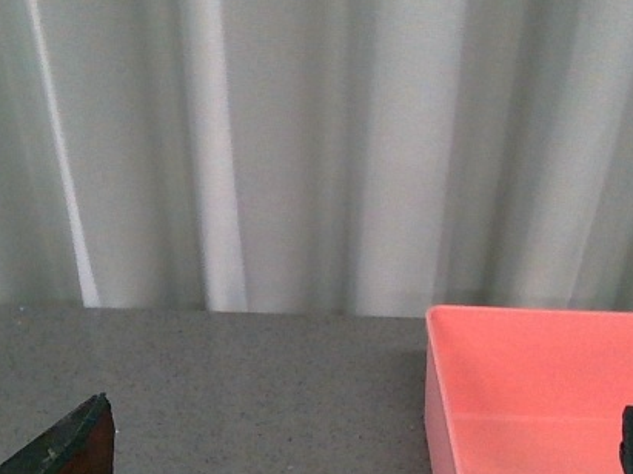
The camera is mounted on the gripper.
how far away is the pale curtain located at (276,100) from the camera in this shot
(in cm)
58.3
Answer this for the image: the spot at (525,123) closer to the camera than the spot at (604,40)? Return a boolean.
False
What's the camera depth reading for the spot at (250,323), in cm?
66.6
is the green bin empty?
No green bin, it's coral pink.
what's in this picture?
A coral-pink open bin sits at the right on a speckled grey surface, with a pale curtain behind and dark gripper parts at the lower edges.
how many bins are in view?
There is one bin in view.
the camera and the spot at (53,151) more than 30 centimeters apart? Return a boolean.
True
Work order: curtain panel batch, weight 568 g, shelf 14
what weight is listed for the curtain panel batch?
The listed weight is 568 g.
